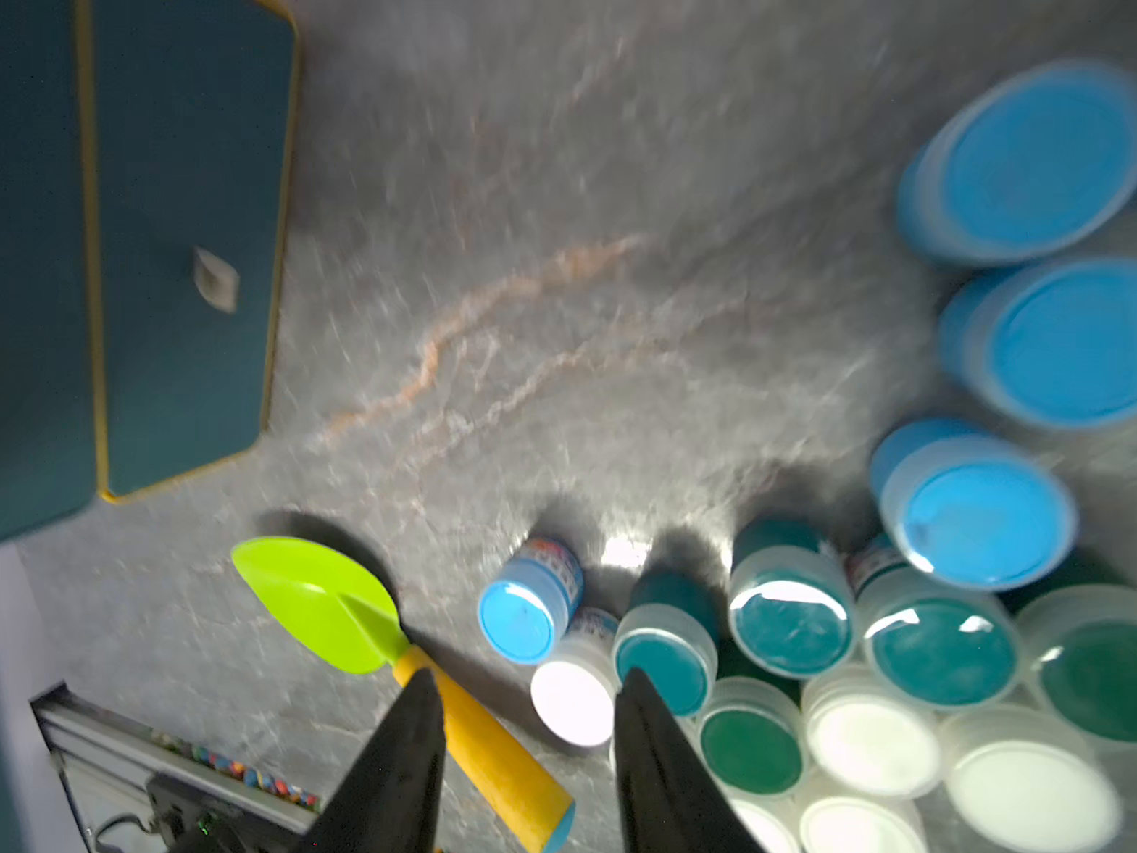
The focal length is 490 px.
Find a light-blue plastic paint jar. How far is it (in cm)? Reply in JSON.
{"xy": [1029, 170], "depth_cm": 10.2}
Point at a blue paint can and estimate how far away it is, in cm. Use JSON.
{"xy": [980, 517], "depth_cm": 11.6}
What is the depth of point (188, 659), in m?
0.357
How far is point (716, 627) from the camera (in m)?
0.179
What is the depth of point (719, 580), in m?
0.181
